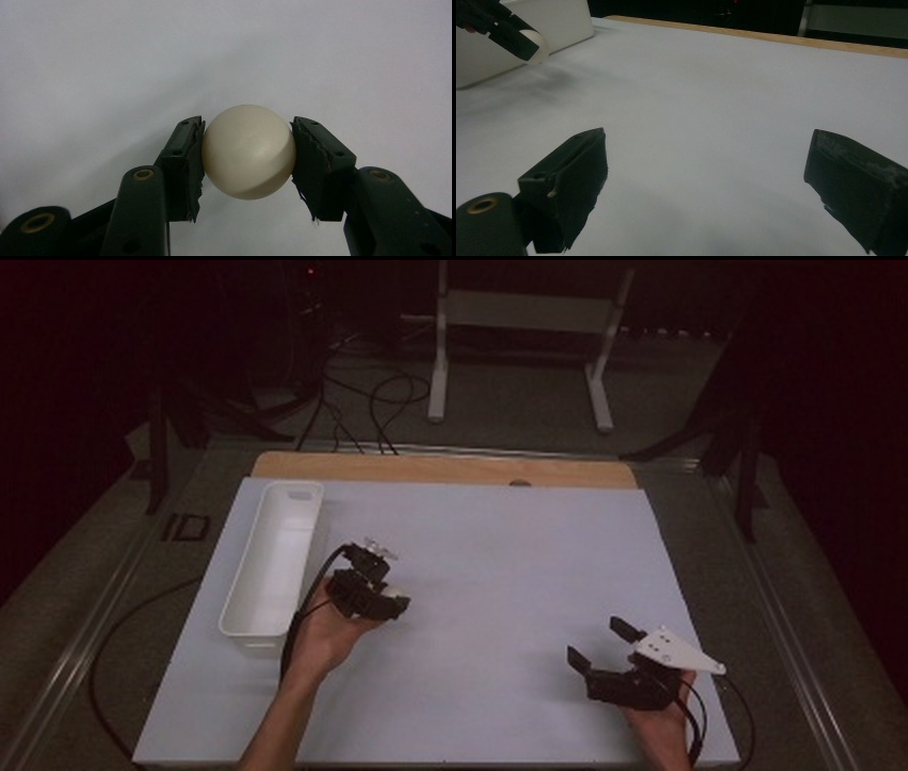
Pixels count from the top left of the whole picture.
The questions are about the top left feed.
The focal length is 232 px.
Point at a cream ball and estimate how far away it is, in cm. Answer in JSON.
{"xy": [247, 152], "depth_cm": 7.6}
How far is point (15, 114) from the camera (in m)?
0.16
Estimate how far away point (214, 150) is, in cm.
8.0
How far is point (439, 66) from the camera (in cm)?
20.1
